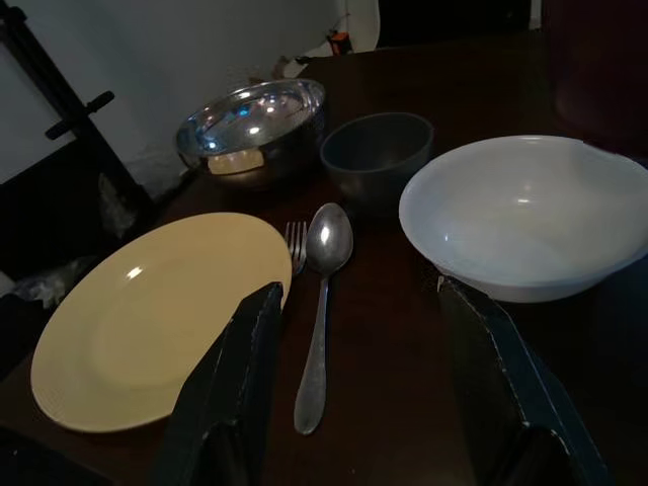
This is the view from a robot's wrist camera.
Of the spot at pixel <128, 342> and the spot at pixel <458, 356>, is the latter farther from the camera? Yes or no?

No

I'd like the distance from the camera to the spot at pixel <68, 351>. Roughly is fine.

About 309 millimeters

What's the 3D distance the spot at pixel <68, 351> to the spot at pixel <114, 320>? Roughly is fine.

About 37 millimeters

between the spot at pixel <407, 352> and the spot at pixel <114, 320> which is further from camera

The spot at pixel <114, 320>

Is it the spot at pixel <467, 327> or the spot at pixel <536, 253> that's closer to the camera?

The spot at pixel <467, 327>

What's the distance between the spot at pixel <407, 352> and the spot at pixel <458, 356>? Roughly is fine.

About 159 millimeters

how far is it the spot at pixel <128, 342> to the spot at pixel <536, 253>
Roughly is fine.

About 297 millimeters

